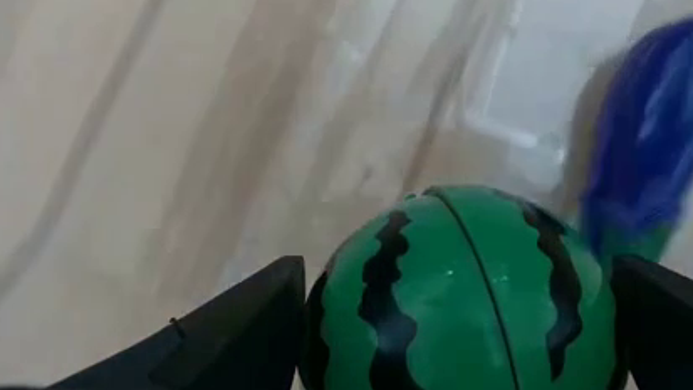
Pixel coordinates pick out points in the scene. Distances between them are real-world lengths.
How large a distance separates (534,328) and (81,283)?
12.8 centimetres

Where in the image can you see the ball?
(353, 308)

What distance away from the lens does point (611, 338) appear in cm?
8.3

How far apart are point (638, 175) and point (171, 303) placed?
125mm

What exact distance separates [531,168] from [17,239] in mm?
141

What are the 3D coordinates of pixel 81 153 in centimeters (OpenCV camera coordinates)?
(-7.2, -1.1, 15.6)

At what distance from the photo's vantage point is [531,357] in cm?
7.6

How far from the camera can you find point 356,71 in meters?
0.144

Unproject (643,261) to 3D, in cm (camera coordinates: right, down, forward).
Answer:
(5.4, 1.2, 9.6)

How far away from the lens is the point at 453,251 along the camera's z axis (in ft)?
0.270

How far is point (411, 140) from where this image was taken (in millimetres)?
143

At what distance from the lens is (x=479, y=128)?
0.140m

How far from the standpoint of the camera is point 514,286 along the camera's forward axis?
0.260ft

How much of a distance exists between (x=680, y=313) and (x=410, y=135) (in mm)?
80

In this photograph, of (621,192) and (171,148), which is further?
(171,148)

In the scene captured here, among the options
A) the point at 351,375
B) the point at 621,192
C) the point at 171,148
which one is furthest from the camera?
the point at 171,148

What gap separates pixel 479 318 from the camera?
7.7 centimetres

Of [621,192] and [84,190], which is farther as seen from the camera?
[84,190]
